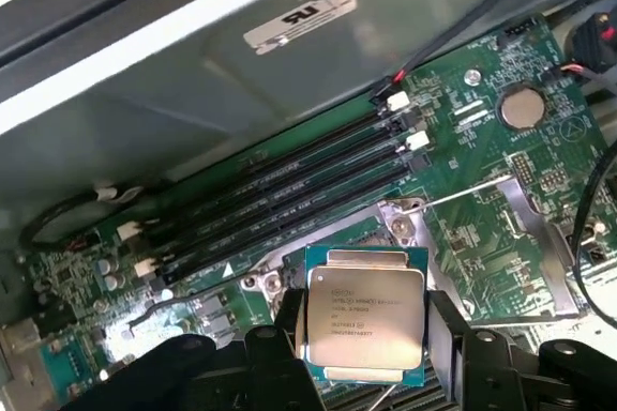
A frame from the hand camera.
1. If the two were slid sideways, each keeping its distance from the camera, until they overlapped in the picture, which of the round coin battery @ (522, 107) or the cpu would be partly hidden?
the round coin battery
2. If x-coordinates increased from the right edge toward the left edge, would the round coin battery @ (522, 107) have a higher x-coordinate than the cpu?
no
3. To get the cpu sharp after focusing on the round coin battery @ (522, 107), would the focus have to move closer in?
yes
4. Which object has less sideways clearance from the picture's right border, the cpu or the round coin battery @ (522, 107)?
the round coin battery
